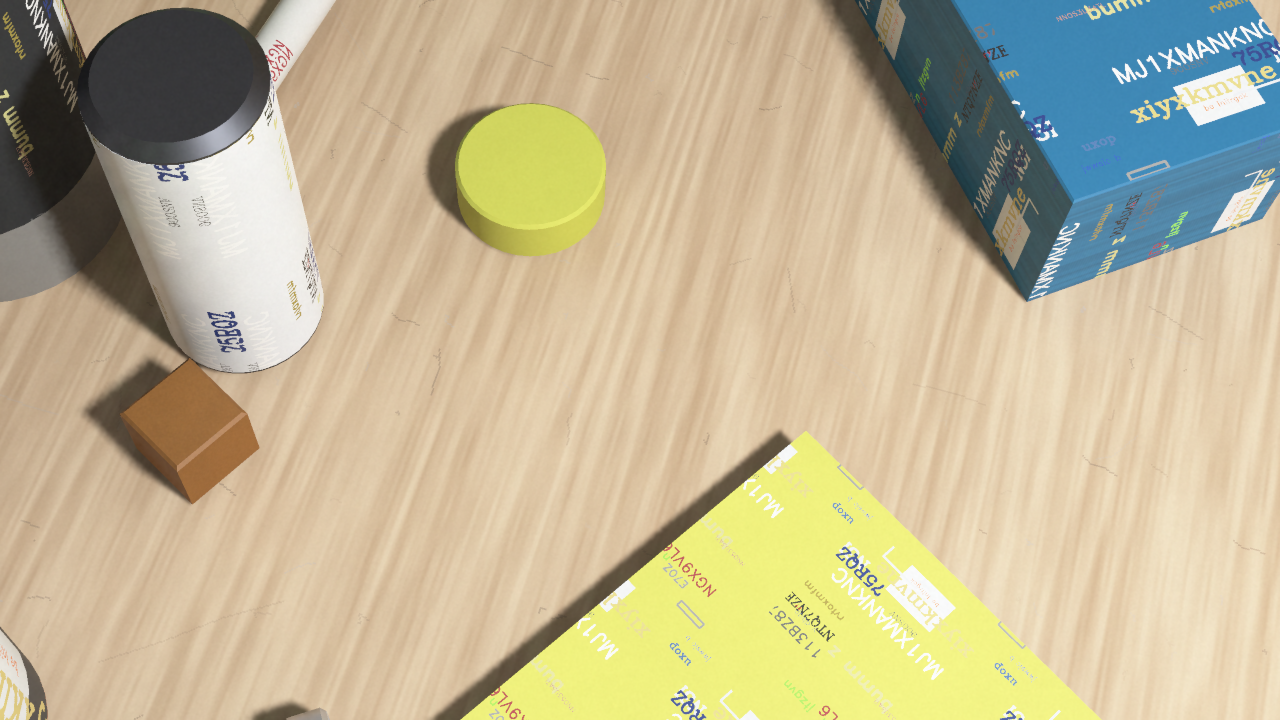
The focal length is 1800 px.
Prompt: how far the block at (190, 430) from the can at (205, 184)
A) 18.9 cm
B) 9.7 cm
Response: B

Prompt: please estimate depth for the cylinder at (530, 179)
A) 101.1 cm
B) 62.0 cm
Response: B

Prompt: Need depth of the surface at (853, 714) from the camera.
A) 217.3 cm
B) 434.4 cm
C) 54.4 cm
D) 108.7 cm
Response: C

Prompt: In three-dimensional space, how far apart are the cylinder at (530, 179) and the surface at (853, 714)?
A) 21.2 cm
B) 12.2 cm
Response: A

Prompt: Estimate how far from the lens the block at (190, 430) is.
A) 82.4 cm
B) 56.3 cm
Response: B

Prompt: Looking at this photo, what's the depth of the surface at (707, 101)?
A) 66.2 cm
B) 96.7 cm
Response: A

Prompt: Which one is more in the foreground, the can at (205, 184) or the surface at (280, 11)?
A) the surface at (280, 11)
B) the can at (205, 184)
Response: B

